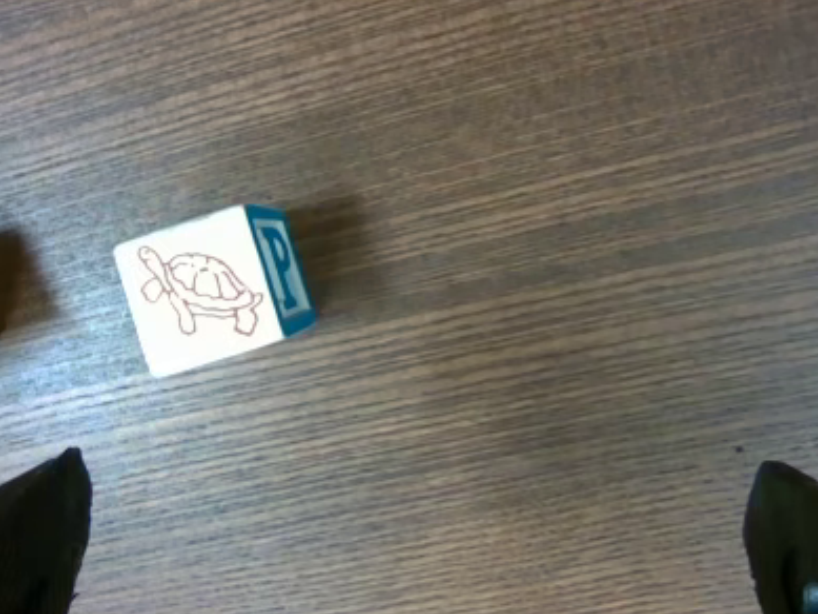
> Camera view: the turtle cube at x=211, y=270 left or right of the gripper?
Left
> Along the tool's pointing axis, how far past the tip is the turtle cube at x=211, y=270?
Roughly 54 millimeters
